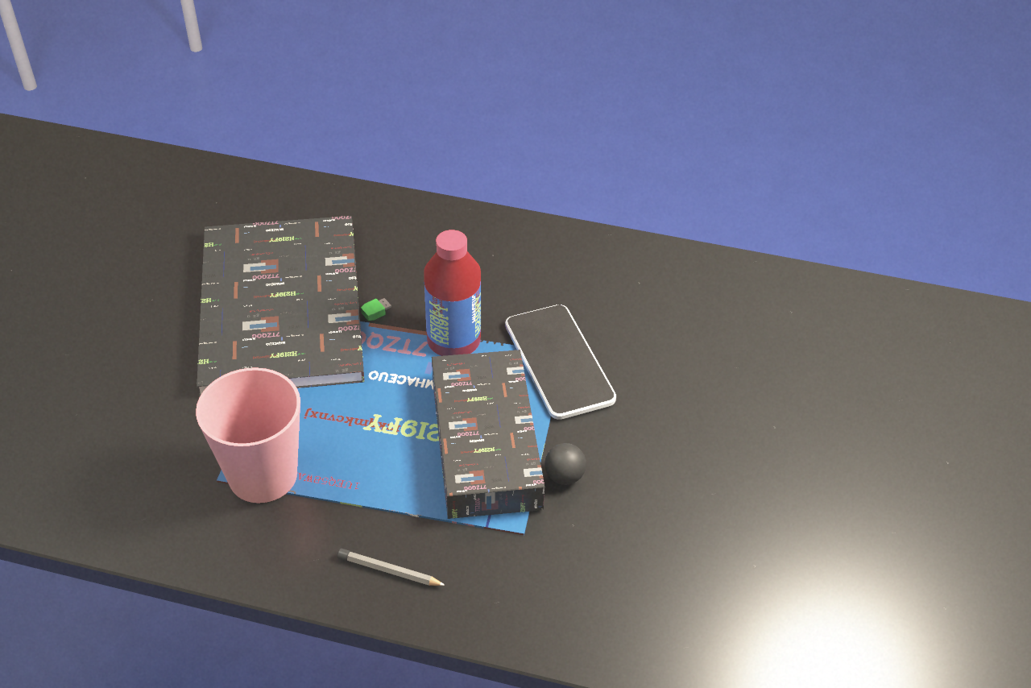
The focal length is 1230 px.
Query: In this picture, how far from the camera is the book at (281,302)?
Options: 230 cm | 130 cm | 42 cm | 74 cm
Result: 130 cm
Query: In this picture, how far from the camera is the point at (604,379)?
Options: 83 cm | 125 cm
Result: 125 cm
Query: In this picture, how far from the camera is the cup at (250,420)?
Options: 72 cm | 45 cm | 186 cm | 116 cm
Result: 116 cm
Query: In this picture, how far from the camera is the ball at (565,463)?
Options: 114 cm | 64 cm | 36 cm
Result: 114 cm
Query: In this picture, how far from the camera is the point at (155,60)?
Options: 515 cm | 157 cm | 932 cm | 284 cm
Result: 284 cm
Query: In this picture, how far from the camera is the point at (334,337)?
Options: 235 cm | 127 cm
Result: 127 cm
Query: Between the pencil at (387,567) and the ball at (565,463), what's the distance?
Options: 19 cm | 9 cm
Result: 19 cm
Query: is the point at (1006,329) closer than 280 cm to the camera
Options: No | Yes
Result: Yes
